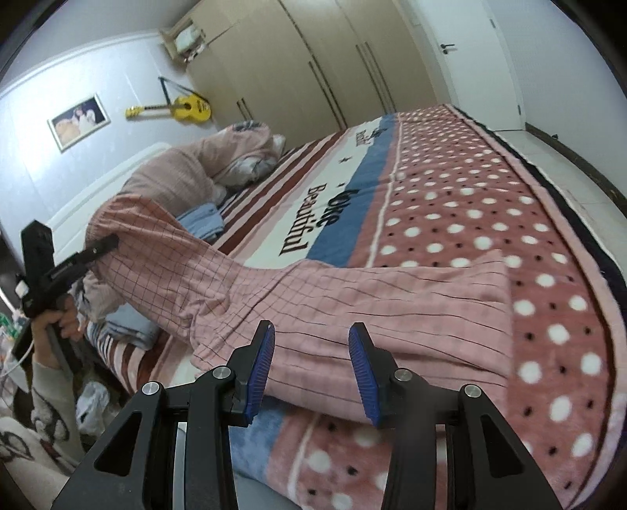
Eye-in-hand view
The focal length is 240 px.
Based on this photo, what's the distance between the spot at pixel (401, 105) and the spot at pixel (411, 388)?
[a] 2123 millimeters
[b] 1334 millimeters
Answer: [a] 2123 millimeters
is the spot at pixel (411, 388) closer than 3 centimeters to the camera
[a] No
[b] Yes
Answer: [a] No
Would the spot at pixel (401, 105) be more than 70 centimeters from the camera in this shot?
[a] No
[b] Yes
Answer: [b] Yes
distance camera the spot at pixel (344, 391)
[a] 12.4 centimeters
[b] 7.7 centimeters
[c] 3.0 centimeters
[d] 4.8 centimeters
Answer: [a] 12.4 centimeters
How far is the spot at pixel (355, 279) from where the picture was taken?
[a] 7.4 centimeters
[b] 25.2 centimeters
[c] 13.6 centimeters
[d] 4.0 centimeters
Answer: [b] 25.2 centimeters
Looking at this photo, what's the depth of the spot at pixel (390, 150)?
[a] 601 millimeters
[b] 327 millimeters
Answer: [a] 601 millimeters
